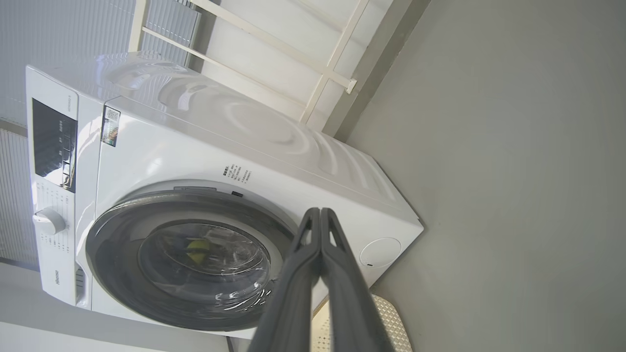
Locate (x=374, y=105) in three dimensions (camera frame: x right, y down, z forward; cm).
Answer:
(28.2, -31.6, 109.5)

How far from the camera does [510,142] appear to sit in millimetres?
453

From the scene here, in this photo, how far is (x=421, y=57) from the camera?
0.869 meters

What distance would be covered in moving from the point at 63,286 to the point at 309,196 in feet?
2.102

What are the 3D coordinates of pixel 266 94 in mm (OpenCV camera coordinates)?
(-224, -388, 1145)

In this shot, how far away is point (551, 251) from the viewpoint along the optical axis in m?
0.335

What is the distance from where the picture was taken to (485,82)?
560mm

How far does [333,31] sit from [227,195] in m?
0.982

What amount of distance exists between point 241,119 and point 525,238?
1.917 ft

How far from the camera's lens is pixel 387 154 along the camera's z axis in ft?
2.775

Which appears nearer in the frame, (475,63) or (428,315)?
(428,315)

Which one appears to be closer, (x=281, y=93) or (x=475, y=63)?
(x=475, y=63)

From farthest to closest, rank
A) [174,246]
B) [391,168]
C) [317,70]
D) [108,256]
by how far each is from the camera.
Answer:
[317,70] > [391,168] > [174,246] > [108,256]

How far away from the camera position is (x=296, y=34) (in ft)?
3.480

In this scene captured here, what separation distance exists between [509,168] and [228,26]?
1.123 m

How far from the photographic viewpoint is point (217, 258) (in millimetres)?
574

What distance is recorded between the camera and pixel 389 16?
1067 mm

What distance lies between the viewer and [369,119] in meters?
1.090

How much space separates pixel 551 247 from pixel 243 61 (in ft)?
3.824

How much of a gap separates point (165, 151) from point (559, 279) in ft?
2.045

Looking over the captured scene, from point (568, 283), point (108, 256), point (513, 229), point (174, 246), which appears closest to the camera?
point (568, 283)

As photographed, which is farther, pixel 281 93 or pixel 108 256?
pixel 281 93

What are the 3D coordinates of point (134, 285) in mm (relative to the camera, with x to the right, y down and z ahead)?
(-405, 251, 526)
